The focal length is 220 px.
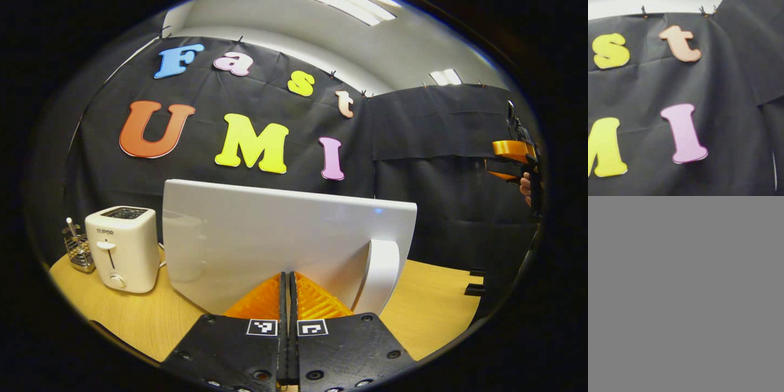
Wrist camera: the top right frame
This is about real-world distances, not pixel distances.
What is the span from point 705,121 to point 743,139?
0.225 metres

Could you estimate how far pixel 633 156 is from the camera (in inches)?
34.35

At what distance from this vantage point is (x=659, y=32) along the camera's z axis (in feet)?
3.875

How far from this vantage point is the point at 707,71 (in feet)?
3.611

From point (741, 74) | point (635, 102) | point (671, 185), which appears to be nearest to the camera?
point (671, 185)

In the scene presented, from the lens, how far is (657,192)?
2.705 ft

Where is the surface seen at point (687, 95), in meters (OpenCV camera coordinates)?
(0.005, -0.016, 1.044)

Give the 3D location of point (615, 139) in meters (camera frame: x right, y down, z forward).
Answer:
(-0.313, 0.209, 0.883)

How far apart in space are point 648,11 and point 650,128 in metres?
0.870

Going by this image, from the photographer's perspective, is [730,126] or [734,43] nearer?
[730,126]

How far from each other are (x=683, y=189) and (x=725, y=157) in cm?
26.5

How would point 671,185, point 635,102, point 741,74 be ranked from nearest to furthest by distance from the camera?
point 671,185
point 635,102
point 741,74

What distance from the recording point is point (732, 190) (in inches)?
36.36

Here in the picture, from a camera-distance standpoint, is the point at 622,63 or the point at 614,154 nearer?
the point at 614,154

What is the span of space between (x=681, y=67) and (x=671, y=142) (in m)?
0.432

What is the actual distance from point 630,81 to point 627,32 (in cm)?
36.6

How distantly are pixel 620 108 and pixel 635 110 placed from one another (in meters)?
0.073

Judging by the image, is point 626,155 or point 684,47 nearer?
point 626,155

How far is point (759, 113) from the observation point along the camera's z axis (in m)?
1.094

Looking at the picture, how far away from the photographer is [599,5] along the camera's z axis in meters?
1.286

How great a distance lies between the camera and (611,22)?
114.6 cm

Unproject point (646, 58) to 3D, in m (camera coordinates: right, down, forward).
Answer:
(-0.185, -0.231, 1.083)

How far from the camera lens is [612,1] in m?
1.327
